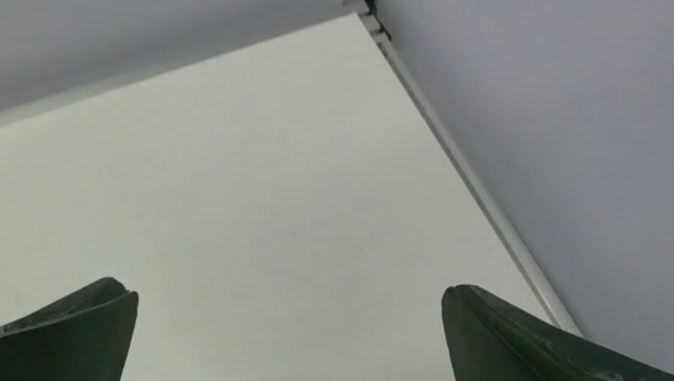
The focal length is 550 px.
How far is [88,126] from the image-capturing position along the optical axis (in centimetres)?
55.3

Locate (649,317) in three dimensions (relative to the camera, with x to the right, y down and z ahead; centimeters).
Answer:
(25.0, 10.2, 44.8)

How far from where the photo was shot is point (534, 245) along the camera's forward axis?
1.771ft

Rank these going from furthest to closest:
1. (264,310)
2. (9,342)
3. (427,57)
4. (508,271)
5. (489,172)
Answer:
(427,57)
(489,172)
(508,271)
(264,310)
(9,342)

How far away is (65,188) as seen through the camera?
51.7 centimetres

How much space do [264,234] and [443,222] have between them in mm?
173

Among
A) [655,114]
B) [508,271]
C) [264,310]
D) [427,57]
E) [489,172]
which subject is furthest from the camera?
[427,57]

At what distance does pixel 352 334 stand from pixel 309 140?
0.20 m

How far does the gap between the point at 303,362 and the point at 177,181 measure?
0.22m

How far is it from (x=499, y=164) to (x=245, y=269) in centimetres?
27.6

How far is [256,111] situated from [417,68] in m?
0.19

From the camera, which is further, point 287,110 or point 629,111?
point 287,110

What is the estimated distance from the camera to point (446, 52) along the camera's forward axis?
0.60 m

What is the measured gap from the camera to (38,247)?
0.48m

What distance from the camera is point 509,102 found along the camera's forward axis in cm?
52.6

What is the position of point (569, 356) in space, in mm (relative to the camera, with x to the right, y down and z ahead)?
(38, 27, 90)

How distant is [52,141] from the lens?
541 millimetres

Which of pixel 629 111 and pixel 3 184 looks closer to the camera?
pixel 629 111

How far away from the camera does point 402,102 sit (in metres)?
0.60

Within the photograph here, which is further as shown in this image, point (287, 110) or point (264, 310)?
point (287, 110)

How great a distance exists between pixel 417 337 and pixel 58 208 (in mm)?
358

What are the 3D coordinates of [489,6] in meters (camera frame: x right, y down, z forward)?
(0.135, -0.164, 0.509)

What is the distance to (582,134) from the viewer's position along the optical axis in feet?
1.49
